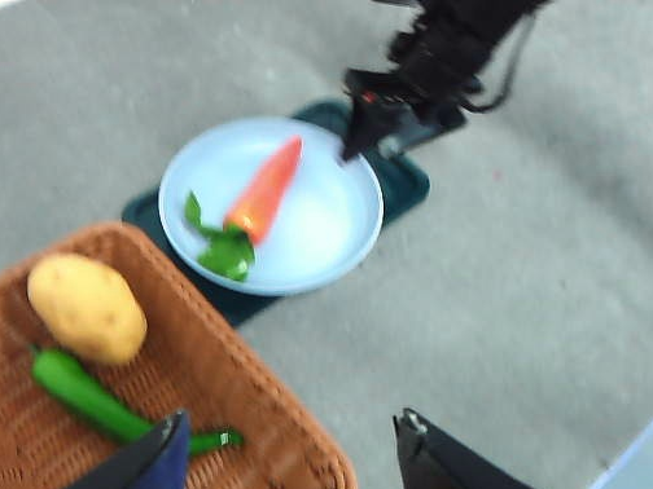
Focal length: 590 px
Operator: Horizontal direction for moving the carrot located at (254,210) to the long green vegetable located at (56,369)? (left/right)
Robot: left
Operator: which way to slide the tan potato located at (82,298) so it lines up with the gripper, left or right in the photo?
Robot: right
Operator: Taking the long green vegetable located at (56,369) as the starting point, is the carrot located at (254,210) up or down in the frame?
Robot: up
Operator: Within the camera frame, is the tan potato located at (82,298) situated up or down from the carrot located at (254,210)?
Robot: down
